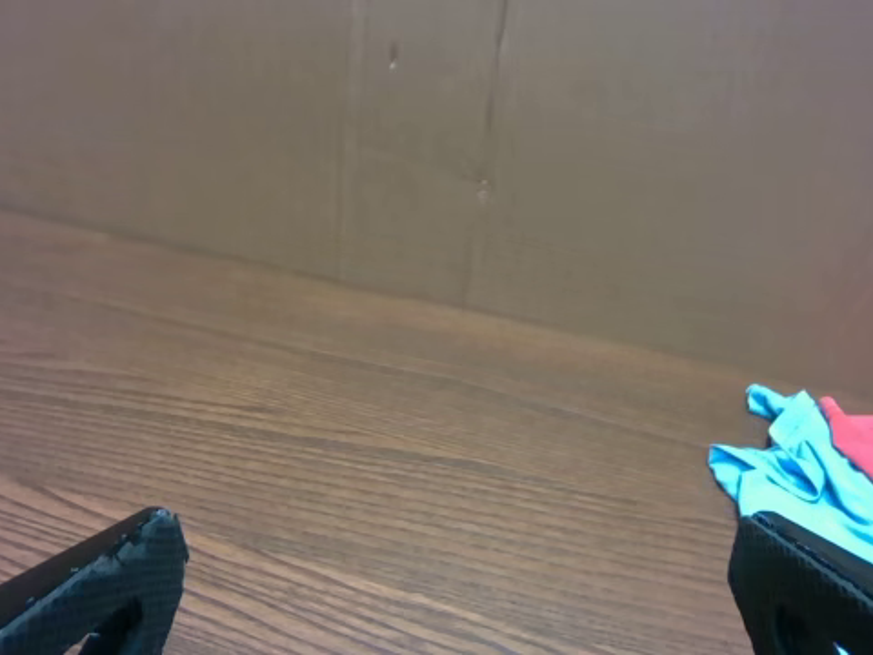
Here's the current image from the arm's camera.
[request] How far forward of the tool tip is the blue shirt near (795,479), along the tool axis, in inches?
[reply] About 10.6 in, forward only.
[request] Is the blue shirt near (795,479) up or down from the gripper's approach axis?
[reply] It's down in the gripper's frame.
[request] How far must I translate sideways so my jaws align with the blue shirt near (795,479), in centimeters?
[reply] Maybe 24.4 cm right.
